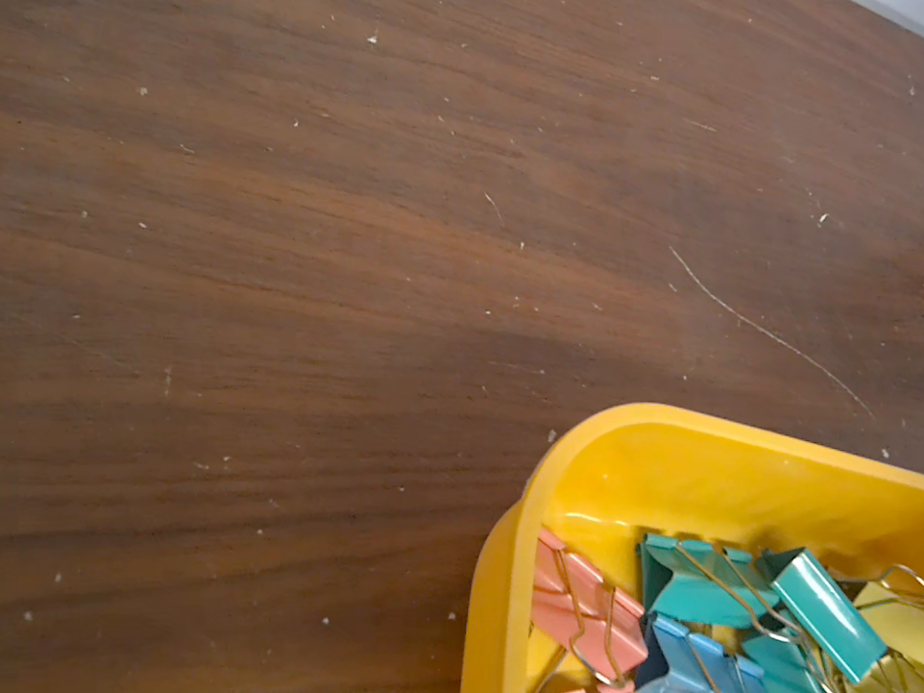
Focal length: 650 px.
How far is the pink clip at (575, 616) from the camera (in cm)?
21.4
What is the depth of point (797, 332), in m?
0.337
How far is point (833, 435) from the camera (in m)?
0.326
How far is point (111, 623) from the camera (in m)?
0.170
